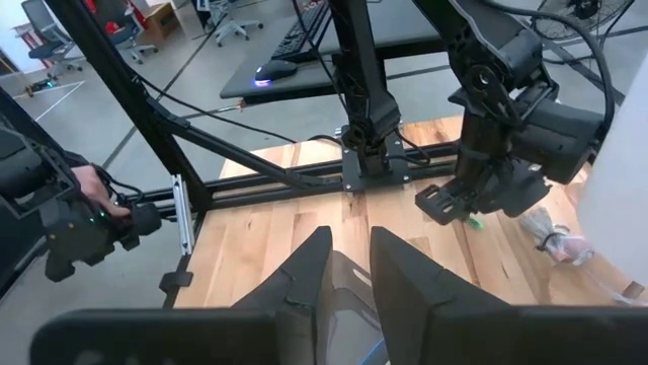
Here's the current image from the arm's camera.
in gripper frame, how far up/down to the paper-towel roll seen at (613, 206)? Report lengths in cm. down 4.8
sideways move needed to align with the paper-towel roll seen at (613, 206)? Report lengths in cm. right 21.6
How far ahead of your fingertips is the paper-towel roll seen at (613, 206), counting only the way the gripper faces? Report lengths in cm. 13.4
